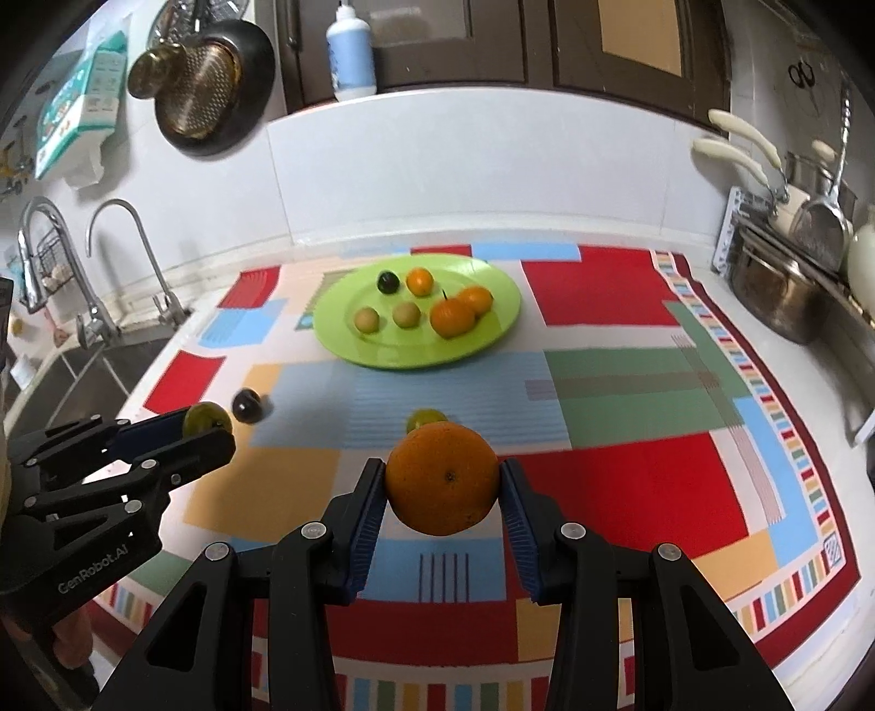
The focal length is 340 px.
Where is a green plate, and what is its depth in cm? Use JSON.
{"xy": [396, 349], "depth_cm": 30.5}
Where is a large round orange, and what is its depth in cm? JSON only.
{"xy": [442, 472], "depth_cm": 10.1}
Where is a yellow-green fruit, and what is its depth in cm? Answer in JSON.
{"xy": [205, 415], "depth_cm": 13.3}
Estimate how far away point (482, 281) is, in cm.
37.5
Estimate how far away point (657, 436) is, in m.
0.221
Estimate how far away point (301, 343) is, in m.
0.335
